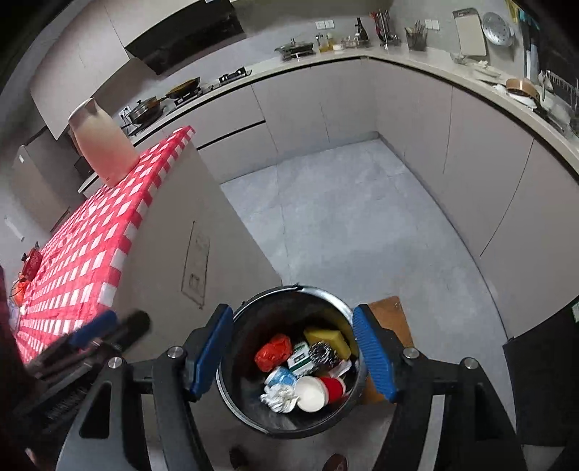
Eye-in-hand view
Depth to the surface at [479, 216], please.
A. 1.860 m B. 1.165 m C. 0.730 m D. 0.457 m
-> C. 0.730 m
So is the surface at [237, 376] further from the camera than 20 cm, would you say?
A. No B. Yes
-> B. Yes
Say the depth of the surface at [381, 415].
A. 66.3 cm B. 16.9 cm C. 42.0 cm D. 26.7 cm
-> A. 66.3 cm
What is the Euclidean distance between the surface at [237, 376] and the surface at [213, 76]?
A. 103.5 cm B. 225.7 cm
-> B. 225.7 cm
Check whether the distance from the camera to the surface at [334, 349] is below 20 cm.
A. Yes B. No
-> B. No
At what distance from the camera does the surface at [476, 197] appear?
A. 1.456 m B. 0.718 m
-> B. 0.718 m
